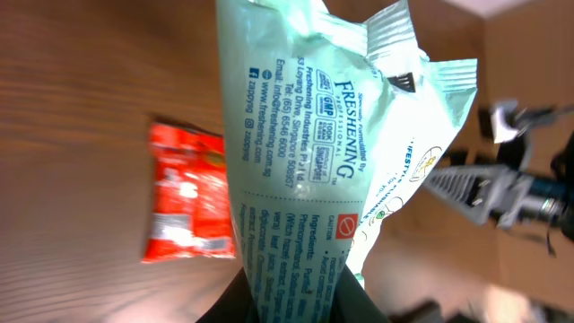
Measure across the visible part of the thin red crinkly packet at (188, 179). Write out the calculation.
True size ≈ 16.3 cm
Edge pixels: (188, 127), (188, 257)
Size in pixels = 257 - 127 = 130 px
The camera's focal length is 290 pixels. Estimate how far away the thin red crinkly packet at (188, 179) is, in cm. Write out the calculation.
Depth = focal length × true size / size in pixels = 290 × 16.3 / 130 = 36.4 cm
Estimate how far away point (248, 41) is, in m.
0.066
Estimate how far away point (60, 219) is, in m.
0.312
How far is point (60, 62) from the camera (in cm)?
31.6
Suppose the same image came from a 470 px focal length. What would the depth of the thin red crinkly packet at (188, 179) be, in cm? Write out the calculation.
Depth = focal length × true size / size in pixels = 470 × 16.3 / 130 = 58.9 cm
